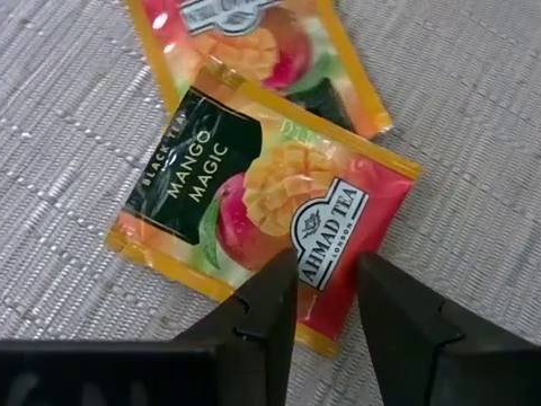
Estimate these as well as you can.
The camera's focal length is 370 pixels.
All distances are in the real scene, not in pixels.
What is the Euclidean distance between the spot at pixel x=282, y=226 and the spot at pixel x=263, y=44?
About 5.8 cm.
the spot at pixel x=533, y=354 or the spot at pixel x=97, y=209 nearer to camera
The spot at pixel x=533, y=354.
Need depth of the spot at pixel x=263, y=44 from the camera.
About 11.6 cm.
How much distance separates the camera from the spot at pixel x=282, y=226?
About 10.2 cm.
Please tell me the depth of the spot at pixel x=520, y=125 as seen from the camera.
About 11.1 cm.
What's the range from the camera to the spot at pixel x=484, y=246?
About 10.5 cm.
Determine the distance from the spot at pixel x=533, y=354 to the spot at pixel x=484, y=246.
About 7.6 cm.
